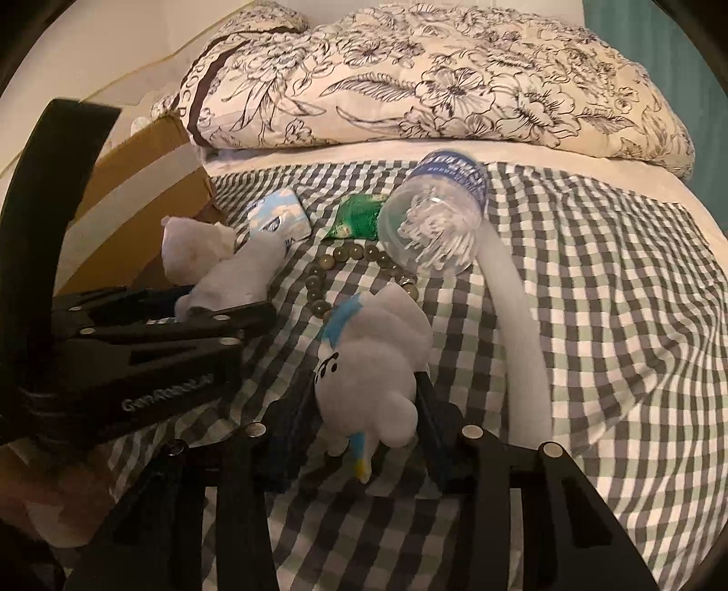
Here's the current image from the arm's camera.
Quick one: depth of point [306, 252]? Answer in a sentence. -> The camera is 22 cm from point [306, 252].
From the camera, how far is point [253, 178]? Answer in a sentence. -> I'd say 34 cm.
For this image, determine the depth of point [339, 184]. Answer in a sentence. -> That's 30 cm.
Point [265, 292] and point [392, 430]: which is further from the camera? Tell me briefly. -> Point [265, 292], I'd say.
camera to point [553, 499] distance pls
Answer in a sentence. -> The camera is 4 cm from point [553, 499].
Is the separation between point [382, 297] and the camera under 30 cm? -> yep
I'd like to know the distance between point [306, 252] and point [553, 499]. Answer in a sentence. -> I get 22 cm.
